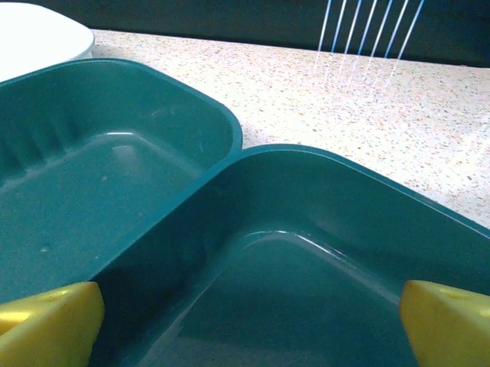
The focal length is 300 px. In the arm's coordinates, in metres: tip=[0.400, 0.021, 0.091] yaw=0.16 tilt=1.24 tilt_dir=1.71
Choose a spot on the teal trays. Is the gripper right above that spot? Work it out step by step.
Teal trays: pixel (321, 157)
Spot straight below the gripper: (240, 362)
Offset right in the image: about 0.038 m
Offset up in the image: about 0.078 m
Image right, in the arm's axes = (cos(yaw), sin(yaw)) = (cos(0.16), sin(0.16)) = (0.987, 0.159)
Image up, in the arm's axes = (-sin(yaw), cos(yaw)) = (-0.159, 0.987)
Move = offset right * image right + offset up * image up = 0.038 * (0.987, 0.159) + 0.078 * (-0.159, 0.987) = (0.025, 0.083) m
Goal = tip + move = (0.400, 0.021) + (0.025, 0.083) = (0.425, 0.104) m
Length of the move = sqrt(0.025^2 + 0.083^2) = 0.087 m
Lined up (within 0.02 m)? 0.087 >= 0.02, so no
